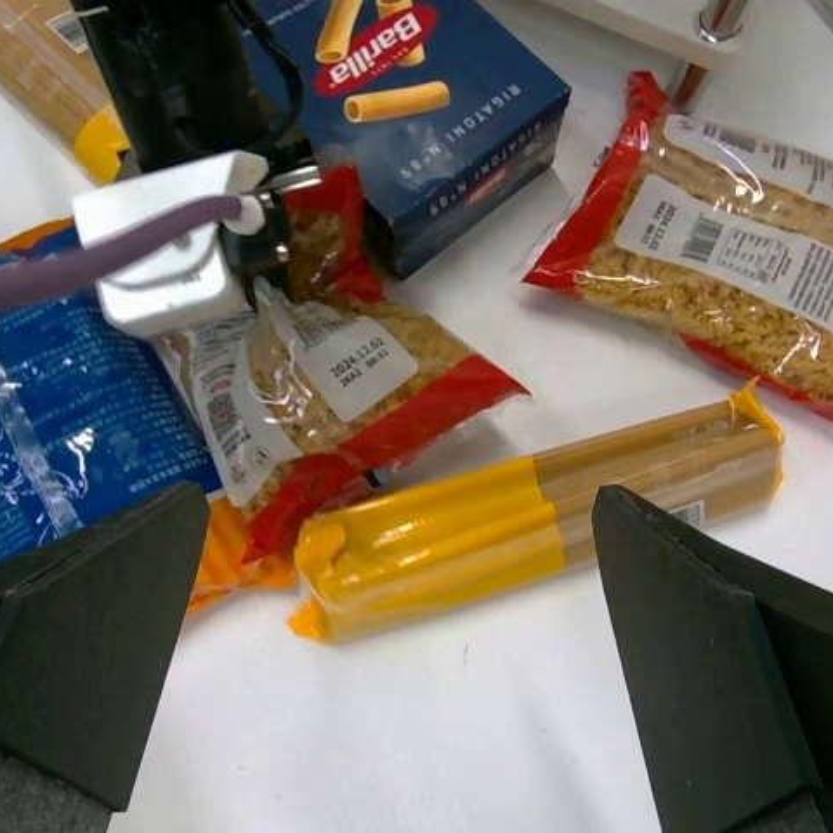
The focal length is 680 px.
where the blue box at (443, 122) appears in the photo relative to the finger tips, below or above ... above
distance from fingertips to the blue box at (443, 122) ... 30.2 cm
